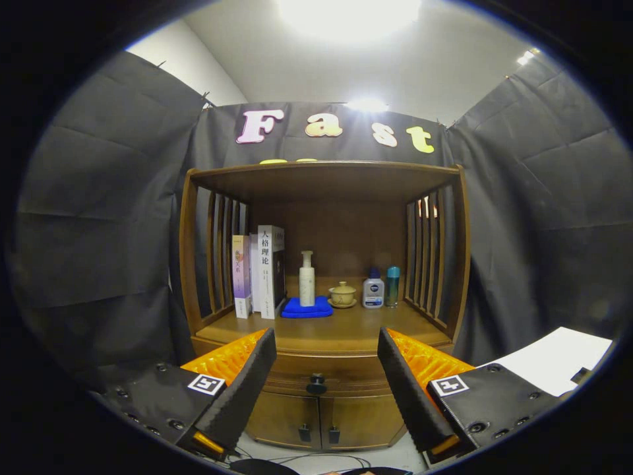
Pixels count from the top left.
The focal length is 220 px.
> In this picture, how far from the camera is the brown wooden worktop at x=341, y=332? Roughly is fine.
Roughly 0.43 metres from the viewpoint.
> The spot at pixel x=321, y=258 and the spot at pixel x=421, y=335: which one is nearer to the camera?
The spot at pixel x=421, y=335 is nearer.
> Please estimate how far the brown wooden worktop at x=341, y=332 lies from the spot at pixel x=492, y=179. Roughly is fine.
1.18 metres or so.
